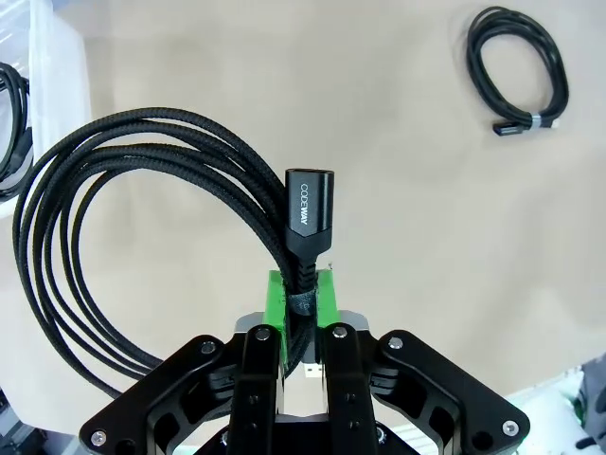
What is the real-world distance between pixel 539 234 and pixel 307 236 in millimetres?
341

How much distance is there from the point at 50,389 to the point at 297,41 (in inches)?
22.67

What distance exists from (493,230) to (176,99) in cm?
35.8

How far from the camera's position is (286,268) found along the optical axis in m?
0.142

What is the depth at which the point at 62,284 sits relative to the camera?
1.141 ft

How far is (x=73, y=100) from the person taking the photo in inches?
10.21

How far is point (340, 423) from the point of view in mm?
75

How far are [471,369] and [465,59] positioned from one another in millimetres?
357

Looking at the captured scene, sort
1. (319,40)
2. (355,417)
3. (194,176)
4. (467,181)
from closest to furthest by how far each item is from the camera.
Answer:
(355,417), (194,176), (319,40), (467,181)

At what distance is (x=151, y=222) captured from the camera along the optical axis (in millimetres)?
333

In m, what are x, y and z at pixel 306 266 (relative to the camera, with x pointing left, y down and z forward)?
(-0.002, 0.014, 0.139)

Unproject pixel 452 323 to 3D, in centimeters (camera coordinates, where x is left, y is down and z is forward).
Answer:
(-16.9, 10.2, 35.3)

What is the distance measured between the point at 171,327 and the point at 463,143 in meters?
0.369

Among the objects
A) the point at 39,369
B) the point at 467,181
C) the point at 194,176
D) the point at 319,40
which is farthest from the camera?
the point at 39,369

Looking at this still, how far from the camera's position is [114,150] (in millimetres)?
126

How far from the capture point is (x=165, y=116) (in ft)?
0.406

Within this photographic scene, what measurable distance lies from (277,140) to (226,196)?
198 mm

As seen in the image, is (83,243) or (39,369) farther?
(39,369)

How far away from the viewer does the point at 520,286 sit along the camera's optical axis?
34.4cm

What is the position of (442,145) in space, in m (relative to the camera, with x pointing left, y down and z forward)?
(-0.140, -0.087, 0.315)

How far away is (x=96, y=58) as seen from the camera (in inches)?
11.70

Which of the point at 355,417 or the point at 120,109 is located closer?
the point at 355,417

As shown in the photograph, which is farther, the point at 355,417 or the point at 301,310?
the point at 301,310
